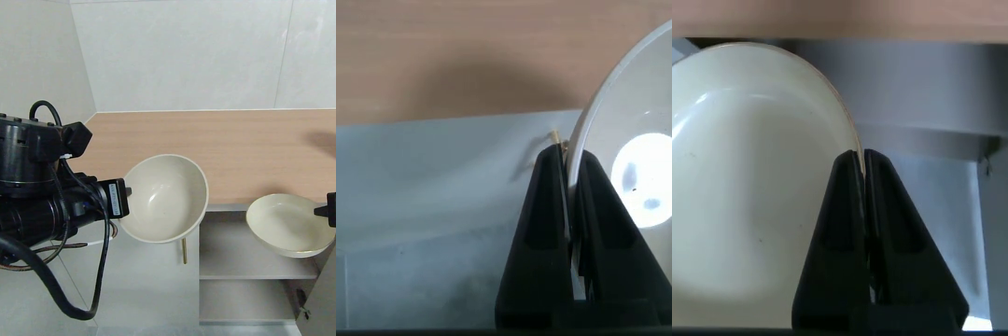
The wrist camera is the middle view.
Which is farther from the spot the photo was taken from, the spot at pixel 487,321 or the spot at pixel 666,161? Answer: Given the spot at pixel 487,321 and the spot at pixel 666,161, the farther one from the lens is the spot at pixel 487,321.
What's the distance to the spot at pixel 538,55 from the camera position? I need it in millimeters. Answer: As far as I can tell, the spot at pixel 538,55 is 213 mm from the camera.
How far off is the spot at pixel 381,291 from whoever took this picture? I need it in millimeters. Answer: The spot at pixel 381,291 appears at a camera distance of 838 mm.
